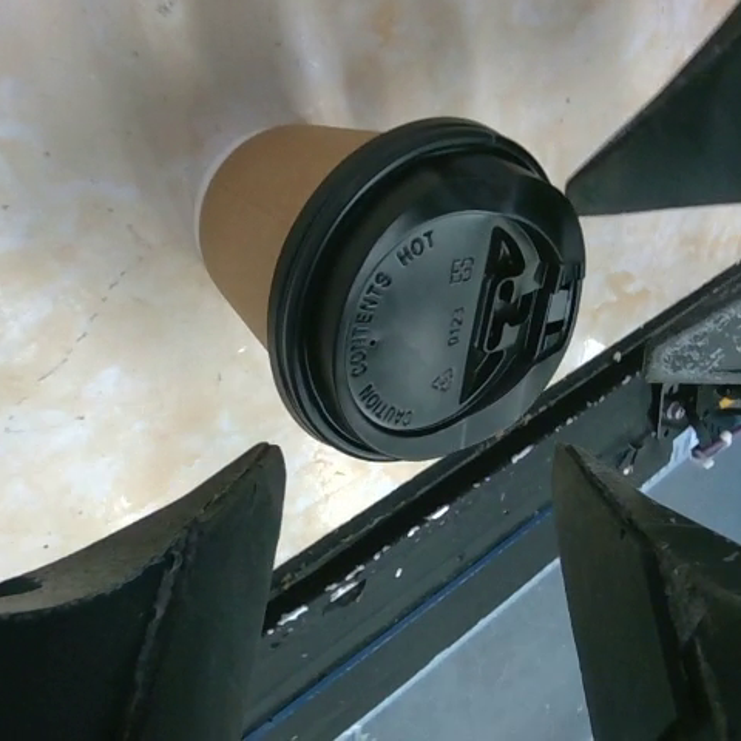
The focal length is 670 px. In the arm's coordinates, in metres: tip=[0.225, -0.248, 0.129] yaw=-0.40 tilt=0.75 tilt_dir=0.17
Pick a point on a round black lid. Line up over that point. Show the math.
Round black lid: pixel (434, 255)
Going straight down, the gripper lands at: (377, 429)
Gap right in the picture ≈ 0.013 m
Gap up in the picture ≈ 0.040 m
Picture right, in the arm's axes = (cos(yaw), sin(yaw)) = (cos(-0.40), sin(-0.40)) = (0.921, -0.389)
Picture up, in the arm's axes = (-sin(yaw), cos(yaw)) = (0.389, 0.921)
Move = gap right * picture right + gap up * picture up = 0.013 * (0.921, -0.389) + 0.040 * (0.389, 0.921) = (0.028, 0.032) m
Goal = tip + move = (0.225, -0.248) + (0.028, 0.032) = (0.253, -0.216) m
Distance to move = sqrt(0.028^2 + 0.032^2) = 0.043 m
Lined up to begin with (within 0.02 m)? 0.043 >= 0.02, so no
